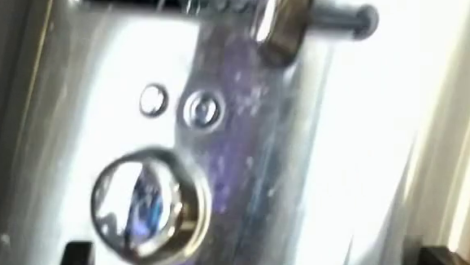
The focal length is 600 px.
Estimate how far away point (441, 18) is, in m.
0.170
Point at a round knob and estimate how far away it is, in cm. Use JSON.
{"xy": [148, 192], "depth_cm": 19.8}
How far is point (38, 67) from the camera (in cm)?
23.6
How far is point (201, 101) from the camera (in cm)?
19.8
